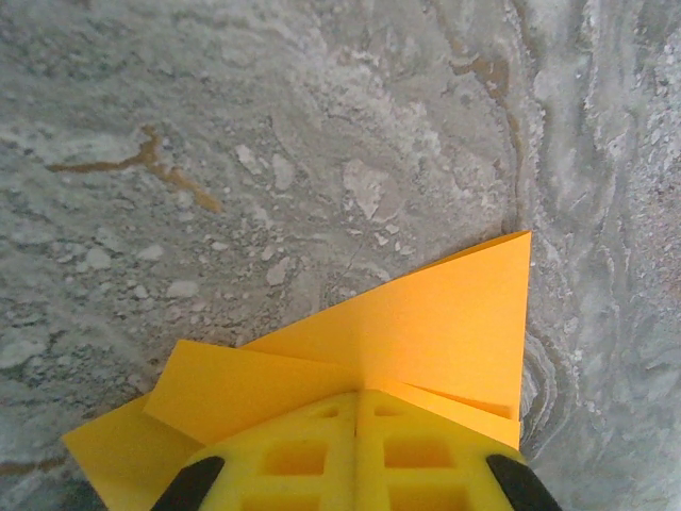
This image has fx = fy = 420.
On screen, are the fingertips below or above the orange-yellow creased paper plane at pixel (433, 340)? below
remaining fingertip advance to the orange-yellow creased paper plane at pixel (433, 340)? 0.006 m
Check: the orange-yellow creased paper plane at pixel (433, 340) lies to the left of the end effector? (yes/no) no
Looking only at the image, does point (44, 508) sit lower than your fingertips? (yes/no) yes
